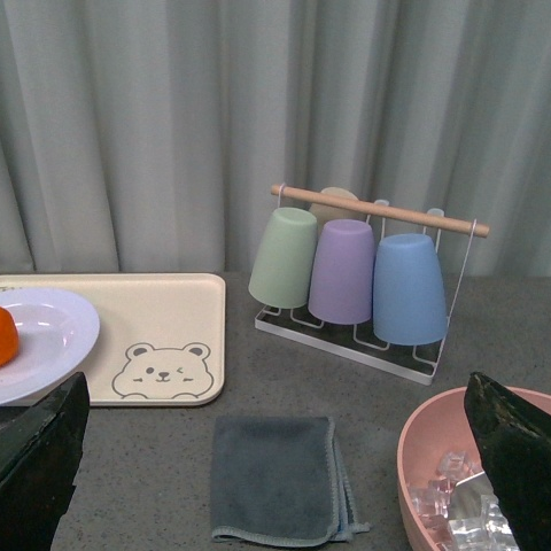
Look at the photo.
gap fingertips the grey cloth at <277, 475> ... 13.6 inches
